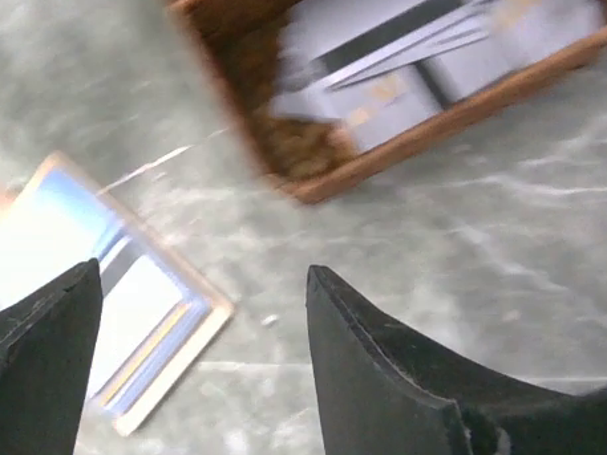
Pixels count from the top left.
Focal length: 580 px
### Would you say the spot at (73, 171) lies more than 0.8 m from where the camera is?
No

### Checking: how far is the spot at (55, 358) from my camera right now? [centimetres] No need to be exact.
Around 10 cm

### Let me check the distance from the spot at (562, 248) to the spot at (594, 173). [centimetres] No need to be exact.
Around 4 cm

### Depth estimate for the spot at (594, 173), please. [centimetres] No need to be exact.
Around 32 cm

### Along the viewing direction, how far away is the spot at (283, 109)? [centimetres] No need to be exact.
Around 34 cm

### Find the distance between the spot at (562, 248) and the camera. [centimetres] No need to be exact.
Around 32 cm

